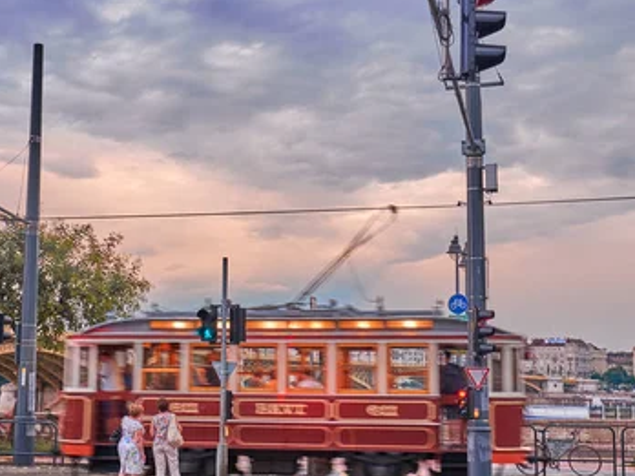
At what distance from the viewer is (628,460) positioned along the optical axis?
2598 cm

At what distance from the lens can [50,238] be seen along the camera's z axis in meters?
51.6

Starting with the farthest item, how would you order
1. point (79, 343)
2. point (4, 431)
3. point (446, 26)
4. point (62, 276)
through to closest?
point (62, 276) → point (4, 431) → point (79, 343) → point (446, 26)

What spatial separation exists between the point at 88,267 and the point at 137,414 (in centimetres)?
3598

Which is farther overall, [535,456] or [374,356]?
[535,456]

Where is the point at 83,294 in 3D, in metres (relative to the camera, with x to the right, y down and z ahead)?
(-11.57, 2.79, 49.95)

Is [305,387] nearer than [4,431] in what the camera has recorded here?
Yes

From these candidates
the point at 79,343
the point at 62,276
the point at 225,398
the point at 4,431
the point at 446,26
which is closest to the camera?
the point at 446,26

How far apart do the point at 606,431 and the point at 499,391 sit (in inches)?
637

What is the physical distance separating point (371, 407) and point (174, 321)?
4.24 meters

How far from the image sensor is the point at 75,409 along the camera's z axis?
67.0 feet

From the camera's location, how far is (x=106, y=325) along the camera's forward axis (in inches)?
815

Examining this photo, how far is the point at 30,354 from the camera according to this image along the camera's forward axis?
23.8 metres

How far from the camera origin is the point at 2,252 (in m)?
49.9

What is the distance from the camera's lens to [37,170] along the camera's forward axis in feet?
80.4

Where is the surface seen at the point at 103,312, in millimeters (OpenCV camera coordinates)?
(-10836, 3783, 51172)

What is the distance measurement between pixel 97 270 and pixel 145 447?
32835 millimetres

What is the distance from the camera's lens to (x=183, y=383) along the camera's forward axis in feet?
65.5

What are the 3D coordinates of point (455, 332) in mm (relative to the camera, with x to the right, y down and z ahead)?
(2602, 1798, 19358)

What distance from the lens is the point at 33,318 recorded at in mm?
24072

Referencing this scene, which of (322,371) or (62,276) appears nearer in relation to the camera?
(322,371)

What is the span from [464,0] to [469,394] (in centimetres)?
689

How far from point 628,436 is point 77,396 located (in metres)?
20.2
